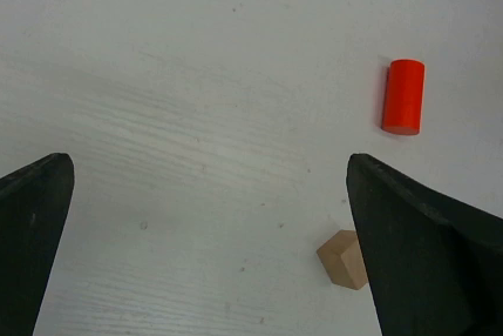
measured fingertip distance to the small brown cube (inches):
6
